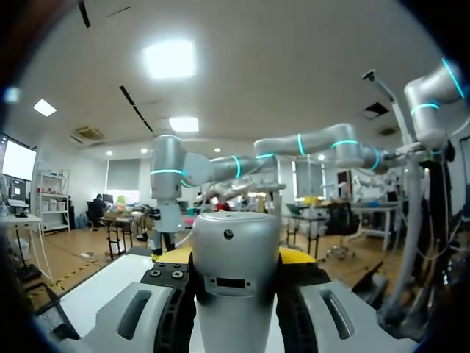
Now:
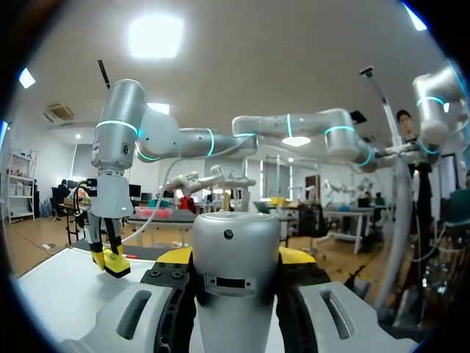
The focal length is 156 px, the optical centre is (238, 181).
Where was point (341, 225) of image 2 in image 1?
[372, 221]
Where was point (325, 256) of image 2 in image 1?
[355, 253]
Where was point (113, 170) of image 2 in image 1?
[169, 202]
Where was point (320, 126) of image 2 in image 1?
[326, 142]
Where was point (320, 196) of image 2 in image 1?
[352, 192]
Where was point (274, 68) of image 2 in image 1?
[289, 73]
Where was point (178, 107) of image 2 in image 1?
[205, 120]
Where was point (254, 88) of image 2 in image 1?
[275, 94]
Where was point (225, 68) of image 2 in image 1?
[244, 79]
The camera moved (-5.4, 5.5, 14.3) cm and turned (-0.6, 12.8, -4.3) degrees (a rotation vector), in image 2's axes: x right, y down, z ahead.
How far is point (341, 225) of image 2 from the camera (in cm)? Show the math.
In image 1: (372, 221)
Lens distortion: too large to triangulate
Estimated depth ≈ 294.2 cm
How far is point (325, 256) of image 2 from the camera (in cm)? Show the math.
In image 1: (355, 253)
Lens distortion: too large to triangulate
Estimated depth ≈ 211.1 cm
